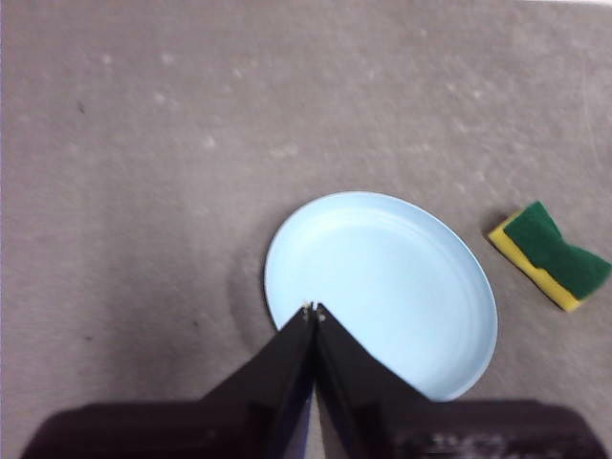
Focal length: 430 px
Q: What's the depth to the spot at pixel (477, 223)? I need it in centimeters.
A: 46.9
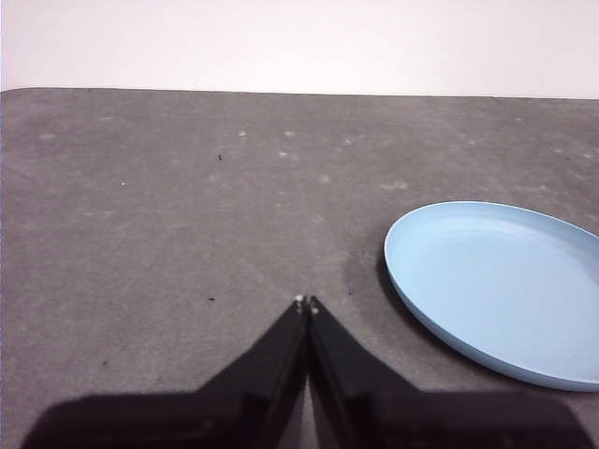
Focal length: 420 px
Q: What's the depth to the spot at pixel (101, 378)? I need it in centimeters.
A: 24.2
